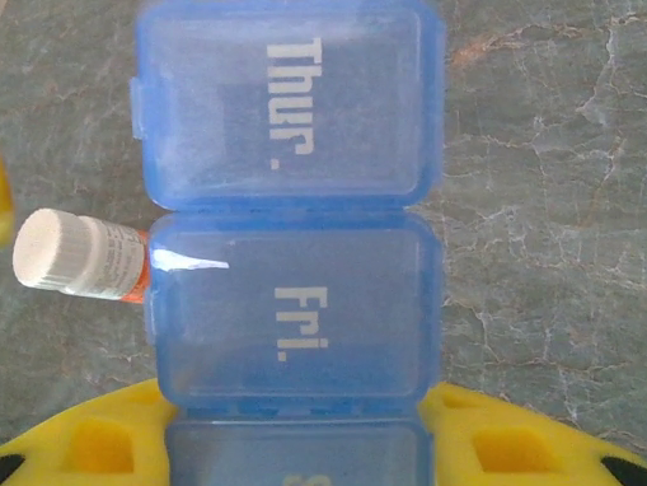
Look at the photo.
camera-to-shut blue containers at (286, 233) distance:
2.6 inches
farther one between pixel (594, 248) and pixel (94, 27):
pixel (94, 27)
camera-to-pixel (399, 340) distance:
2.7 inches
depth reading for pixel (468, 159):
9.2 inches
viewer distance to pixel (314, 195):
2.6 inches
